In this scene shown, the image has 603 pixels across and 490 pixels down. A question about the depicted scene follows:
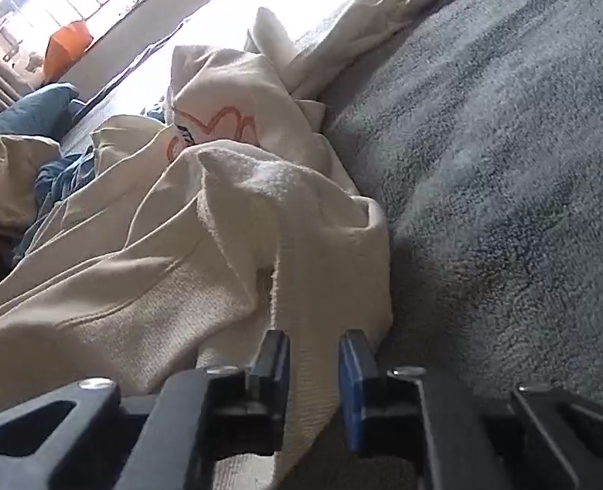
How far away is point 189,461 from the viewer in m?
0.067

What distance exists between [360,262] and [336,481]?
0.070 metres

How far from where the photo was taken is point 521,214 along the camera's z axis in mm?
202

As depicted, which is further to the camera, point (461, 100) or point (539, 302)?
point (461, 100)

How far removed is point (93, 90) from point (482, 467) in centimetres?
250.5

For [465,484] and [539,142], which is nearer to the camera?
[465,484]

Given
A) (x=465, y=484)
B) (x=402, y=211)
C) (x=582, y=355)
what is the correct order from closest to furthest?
(x=465, y=484), (x=582, y=355), (x=402, y=211)

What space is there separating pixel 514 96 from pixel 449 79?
6.2cm

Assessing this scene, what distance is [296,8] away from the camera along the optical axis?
728 mm

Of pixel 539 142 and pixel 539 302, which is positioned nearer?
pixel 539 302

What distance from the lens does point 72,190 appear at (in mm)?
656

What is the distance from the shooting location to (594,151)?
19.4 centimetres

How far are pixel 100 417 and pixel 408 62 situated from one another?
1.099 feet

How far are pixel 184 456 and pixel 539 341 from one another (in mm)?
130

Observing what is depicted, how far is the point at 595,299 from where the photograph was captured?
0.522 ft

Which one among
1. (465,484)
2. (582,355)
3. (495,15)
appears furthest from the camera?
(495,15)

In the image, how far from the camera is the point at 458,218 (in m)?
0.225

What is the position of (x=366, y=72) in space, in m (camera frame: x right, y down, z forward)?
(0.046, -0.122, 0.393)

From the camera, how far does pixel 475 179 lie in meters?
0.234

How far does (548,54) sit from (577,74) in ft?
0.111

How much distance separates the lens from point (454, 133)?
0.276 meters

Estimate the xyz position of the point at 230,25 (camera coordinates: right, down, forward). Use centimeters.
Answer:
(-12.9, -39.7, 98.9)

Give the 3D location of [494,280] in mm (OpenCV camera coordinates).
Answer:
(67, 13, 193)
